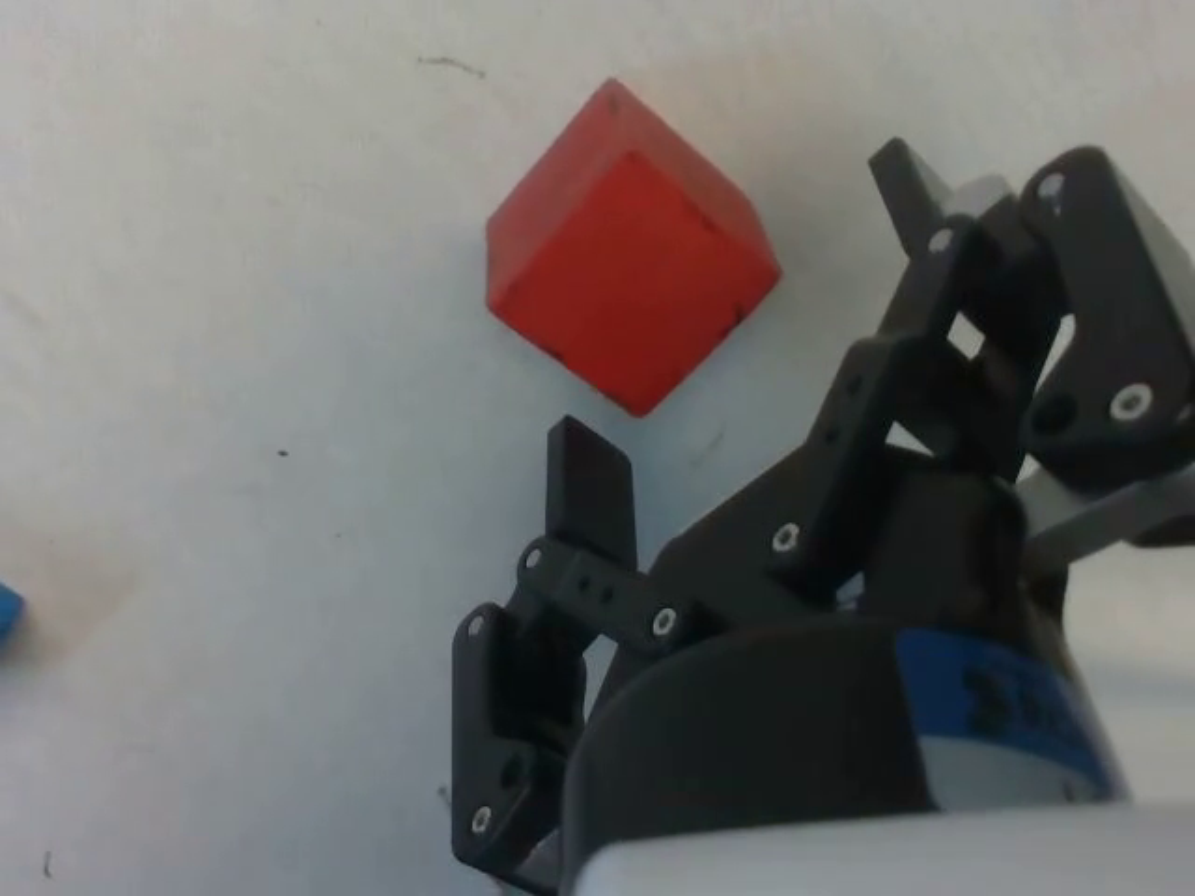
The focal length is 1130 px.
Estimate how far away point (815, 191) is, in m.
0.30
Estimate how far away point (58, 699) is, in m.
0.38
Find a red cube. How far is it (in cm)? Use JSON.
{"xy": [632, 256], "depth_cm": 24.7}
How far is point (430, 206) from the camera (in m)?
0.29
